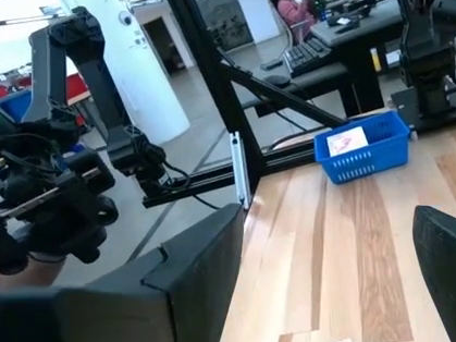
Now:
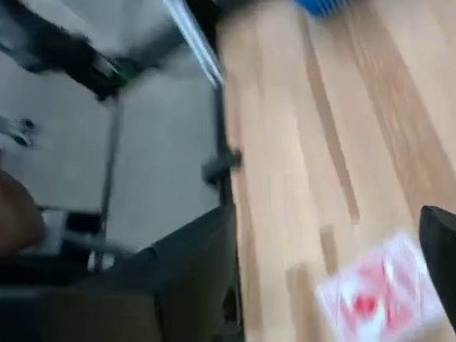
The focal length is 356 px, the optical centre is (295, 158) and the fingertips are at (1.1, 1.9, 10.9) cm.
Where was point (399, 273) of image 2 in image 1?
out of view
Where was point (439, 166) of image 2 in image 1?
[396, 300]
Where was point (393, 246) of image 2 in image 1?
out of view
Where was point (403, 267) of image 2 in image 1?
out of view
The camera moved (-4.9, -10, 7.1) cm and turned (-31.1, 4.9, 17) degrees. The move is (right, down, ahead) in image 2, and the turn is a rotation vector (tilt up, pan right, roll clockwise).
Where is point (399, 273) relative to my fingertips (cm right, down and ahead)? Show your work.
In image 1: out of view, so can't triangulate
Estimated depth ≈ 27.6 cm
Right of the camera ≈ 8.2 cm
Down from the camera ≈ 9.0 cm
From the fingertips = (right, down, depth) − fingertips = (8.2, 9.0, 27.6) − (1.1, 1.9, 10.9) = (7.1, 7.1, 16.7) cm
Between the fingers? no
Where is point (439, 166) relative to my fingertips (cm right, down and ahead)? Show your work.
In image 1: (396, 300)
Lens distortion: small
Corrected for the turn = (396, 300) rotated by (31.1, -4.9, -17) degrees = (367, 72)
Shift in y = 72 − 166 = -94 px
Pixels from centre = 72 − 158 = -86 px
Depth = (focal length × move down − pixels from centre × move ahead) / shift = (356 × (-10) − (-86) × 7.1) / (-94) = (-3560 − (-610.6)) / (-94) = -2949.4 / (-94) = 31.4 cm
Right of the camera = (x − centre x) × depth / focal length = (439 − 295) × 31.4 / 356 = 12.7 cm
Down from the camera = (y − centre y) × depth / focal length = (166 − 158) × 31.4 / 356 = 0.7 cm
From the fingertips = (right, down, depth) − fingertips = (12.7, 0.7, 31.4) − (1.1, 1.9, 10.9) = (11.6, -1.2, 20.5) cm
Between the fingers? no
